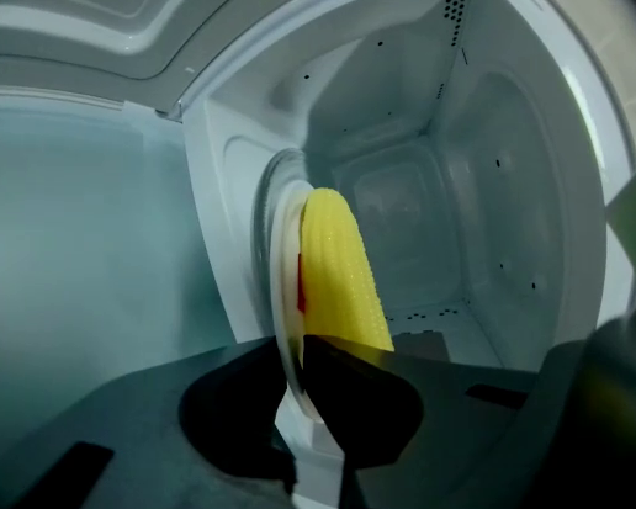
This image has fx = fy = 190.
> Pixel (226, 316) is less than 9.3 centimeters from camera, true?
nope
> Does pixel (456, 255) lie beyond 66 centimeters of the camera?
nope
> For the log: distance between pixel (189, 222) and pixel (252, 159)? Answer in centimeters. Digits only.
6.5
> How far does the camera sit from pixel (252, 159)? Answer in centimeters. Digits only.
12.5
> From where the camera sits, does pixel (412, 164) lie nearer than pixel (189, 222)?
nope
